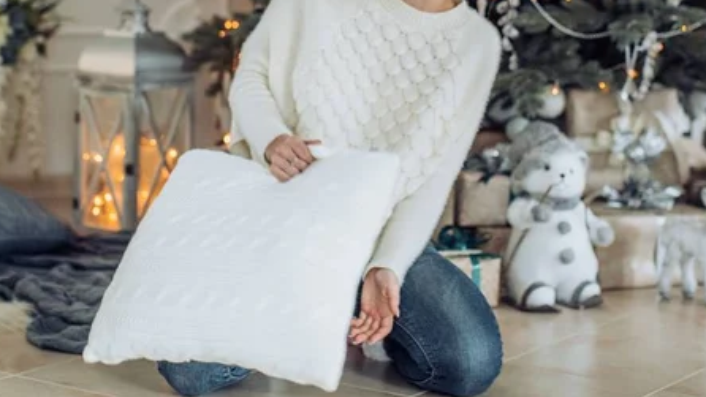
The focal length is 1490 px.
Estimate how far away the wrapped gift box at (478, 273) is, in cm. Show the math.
Edge pixels: (441, 250), (495, 307)
Actual span ≈ 16.2 cm
Span in pixels = √((495 - 441)² + (307 - 250)²) = 79 px
Distance from the camera = focal length × actual span / span in pixels = 1490 × 16.2 / 79 = 305.5 cm
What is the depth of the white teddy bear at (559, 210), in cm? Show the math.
Edge pixels: (549, 125), (538, 311)
Actual span ≈ 38.8 cm
Span in pixels = √((549 - 538)² + (311 - 125)²) = 186 px
Distance from the camera = focal length × actual span / span in pixels = 1490 × 38.8 / 186 = 310.8 cm
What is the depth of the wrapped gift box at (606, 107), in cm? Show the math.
Edge pixels: (565, 113), (684, 110)
Actual span ≈ 28.6 cm
Span in pixels = √((684 - 565)² + (113 - 110)²) = 119 px
Distance from the camera = focal length × actual span / span in pixels = 1490 × 28.6 / 119 = 358.1 cm
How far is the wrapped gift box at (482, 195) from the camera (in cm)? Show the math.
Edge pixels: (475, 172), (475, 227)
Actual span ≈ 12.5 cm
Span in pixels = 227 - 172 = 55 px
Distance from the camera = focal length × actual span / span in pixels = 1490 × 12.5 / 55 = 338.6 cm
